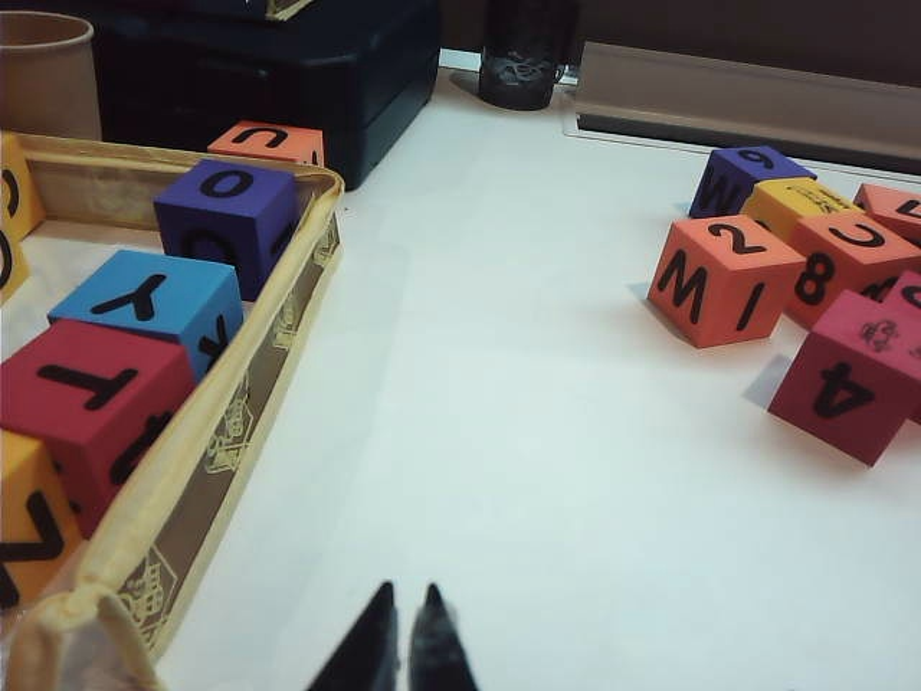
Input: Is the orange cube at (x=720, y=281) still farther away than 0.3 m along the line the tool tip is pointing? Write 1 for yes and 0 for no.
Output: 0
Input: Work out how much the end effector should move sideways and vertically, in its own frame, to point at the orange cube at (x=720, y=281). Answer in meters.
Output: Move the gripper 0.131 m right and 0.051 m down.
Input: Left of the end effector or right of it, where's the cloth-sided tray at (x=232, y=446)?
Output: It's left for the cloth-sided tray at (x=232, y=446).
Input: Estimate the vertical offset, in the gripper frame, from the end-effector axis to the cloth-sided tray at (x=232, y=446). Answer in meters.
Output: Shift 0.072 m down.
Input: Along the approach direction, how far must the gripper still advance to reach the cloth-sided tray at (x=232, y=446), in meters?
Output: It's 0.131 m.
